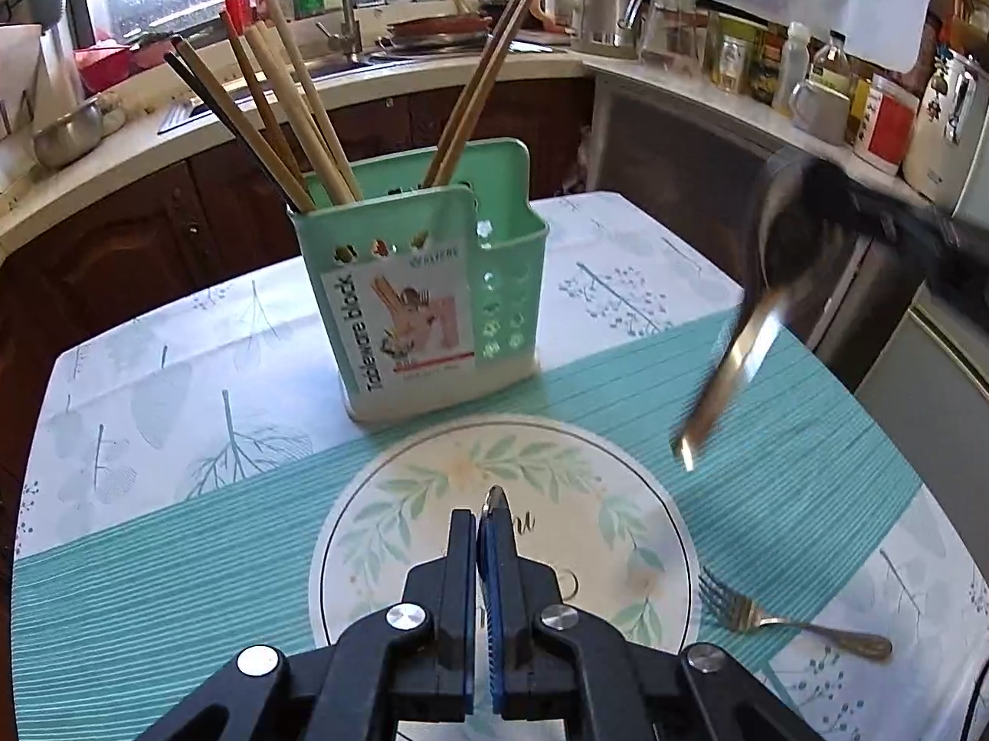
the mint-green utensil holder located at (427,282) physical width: 127 mm.
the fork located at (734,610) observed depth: 215 mm.
